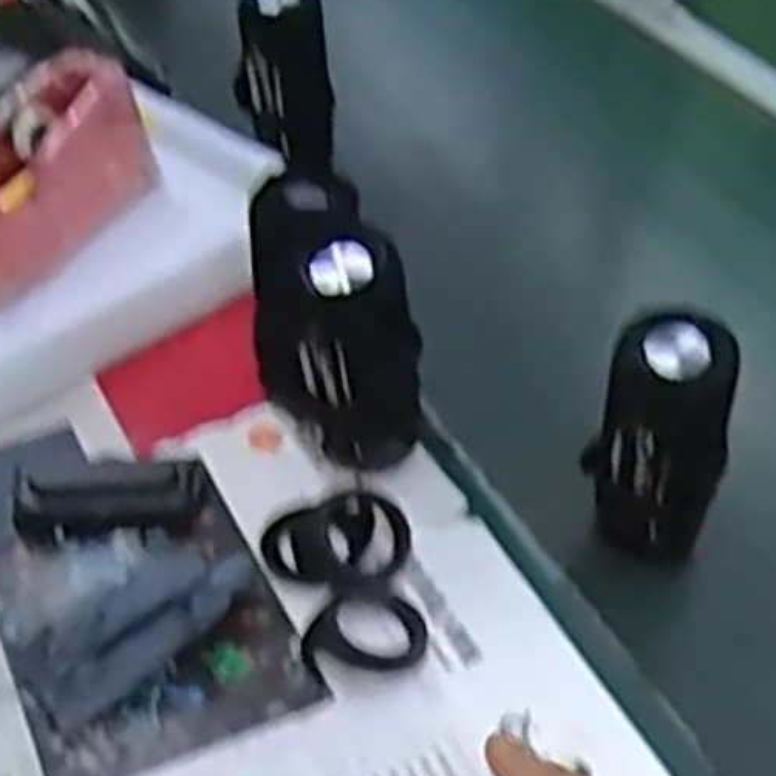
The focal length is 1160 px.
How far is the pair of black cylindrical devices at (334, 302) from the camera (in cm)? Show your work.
Endpoints: (334, 176), (347, 469)
Actual size ≈ 17.5 cm
Apparent size = √((347 − 334)² + (469 − 176)²) = 293 px
Depth = focal length × actual size / apparent size = 1160 × 17.5 / 293 = 69.3 cm
